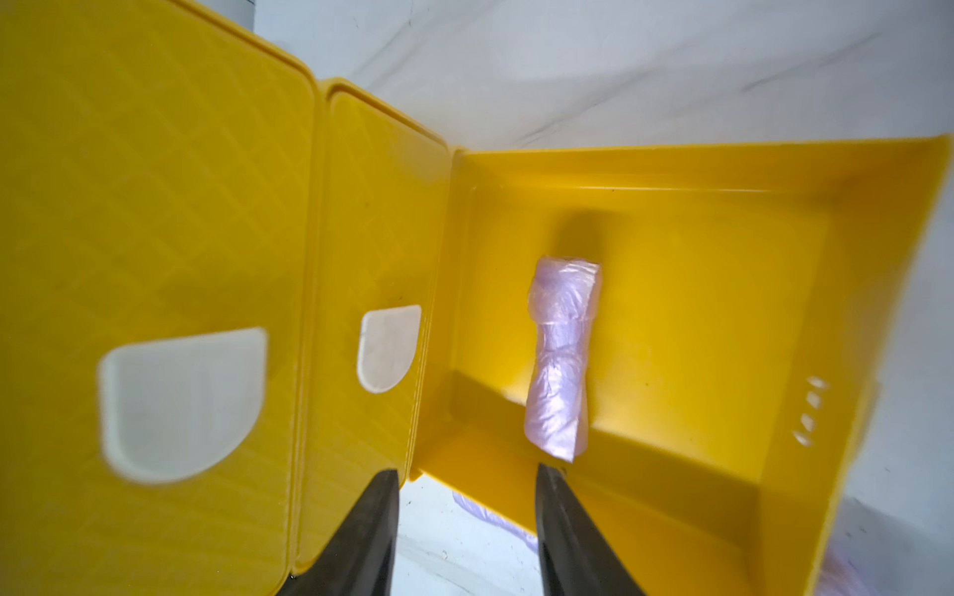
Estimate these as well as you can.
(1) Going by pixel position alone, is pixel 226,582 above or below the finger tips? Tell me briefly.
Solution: In the photo, pixel 226,582 is below the finger tips.
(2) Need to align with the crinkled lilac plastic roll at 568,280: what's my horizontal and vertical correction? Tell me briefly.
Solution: Translate 5.4 cm to the right and 1.4 cm up.
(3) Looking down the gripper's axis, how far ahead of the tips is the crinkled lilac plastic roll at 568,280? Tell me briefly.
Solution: Close to 10.6 cm.
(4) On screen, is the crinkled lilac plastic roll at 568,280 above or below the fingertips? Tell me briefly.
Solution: The crinkled lilac plastic roll at 568,280 appears above the fingertips in the camera image.
